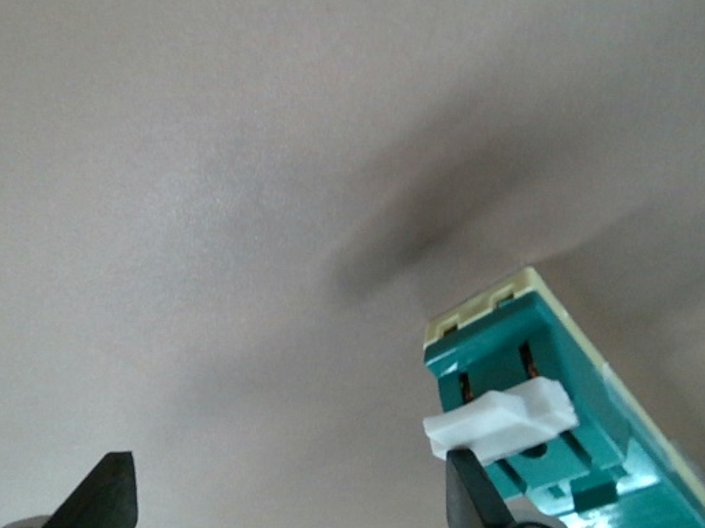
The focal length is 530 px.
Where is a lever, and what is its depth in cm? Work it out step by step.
Position in the image: (496, 420)
Opposite edges: (431, 449), (568, 398)
Apparent size = √((568 - 431)² + (449 - 398)²) = 146 px
Physical size ≈ 4.2 cm
Distance = focal length · physical size / apparent size = 530 · 4.2 / 146 = 15.2 cm
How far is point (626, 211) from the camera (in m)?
0.163
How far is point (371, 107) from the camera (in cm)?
17.0
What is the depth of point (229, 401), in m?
0.247
